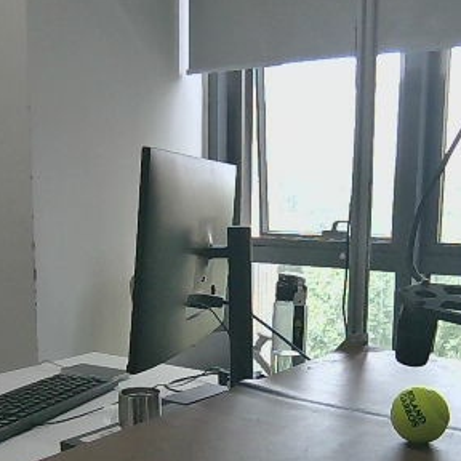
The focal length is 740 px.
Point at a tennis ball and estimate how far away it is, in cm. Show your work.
Pixel: (418, 412)
Endpoints: (391, 415), (448, 415)
Size in pixels = 448 - 391 = 57 px
Actual size ≈ 6.6 cm
Depth = focal length * actual size / size in pixels = 740 * 6.6 / 57 = 85.7 cm
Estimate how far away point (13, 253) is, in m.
2.44
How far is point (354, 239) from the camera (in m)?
1.38
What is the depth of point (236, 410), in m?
1.01
